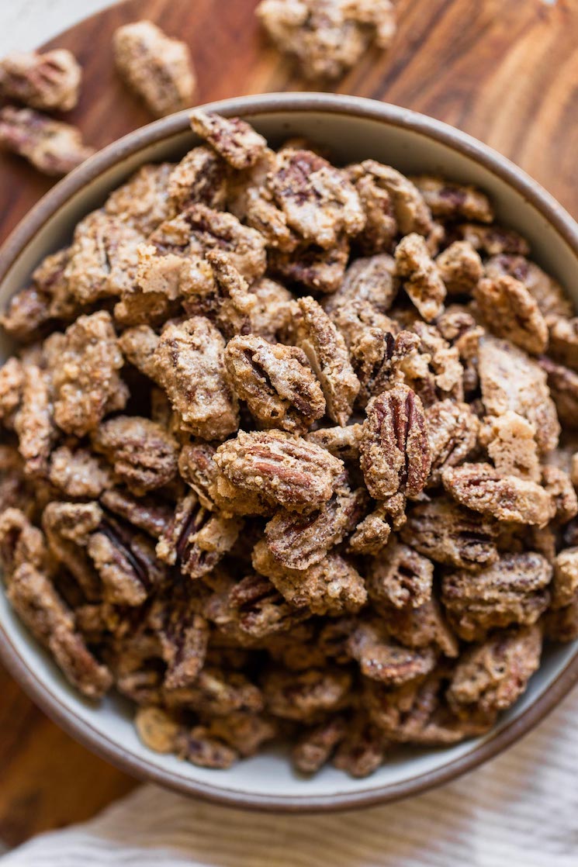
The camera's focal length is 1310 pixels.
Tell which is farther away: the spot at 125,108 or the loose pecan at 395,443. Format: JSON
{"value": "spot at 125,108"}
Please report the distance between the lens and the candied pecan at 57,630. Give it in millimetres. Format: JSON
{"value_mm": 324}
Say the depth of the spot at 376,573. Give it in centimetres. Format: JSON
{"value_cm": 30.8}
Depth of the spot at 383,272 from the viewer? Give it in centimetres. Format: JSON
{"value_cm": 31.3}
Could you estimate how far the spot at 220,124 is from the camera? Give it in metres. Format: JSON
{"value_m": 0.312}
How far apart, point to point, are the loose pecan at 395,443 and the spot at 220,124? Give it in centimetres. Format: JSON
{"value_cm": 8.8}
